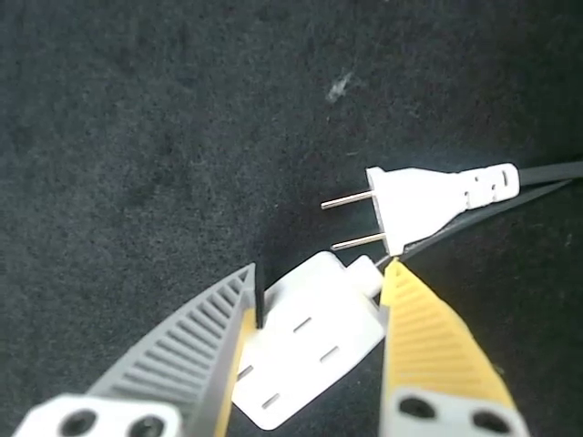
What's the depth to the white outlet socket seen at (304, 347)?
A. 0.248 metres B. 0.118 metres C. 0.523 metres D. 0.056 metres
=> B
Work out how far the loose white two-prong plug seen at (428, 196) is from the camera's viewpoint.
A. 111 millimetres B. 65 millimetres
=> A
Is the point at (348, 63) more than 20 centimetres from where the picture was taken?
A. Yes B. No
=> B
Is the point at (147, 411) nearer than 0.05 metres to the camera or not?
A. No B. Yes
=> A
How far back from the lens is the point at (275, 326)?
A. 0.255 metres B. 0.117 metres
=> B
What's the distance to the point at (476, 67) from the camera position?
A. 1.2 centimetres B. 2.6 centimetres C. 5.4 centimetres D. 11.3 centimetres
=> D
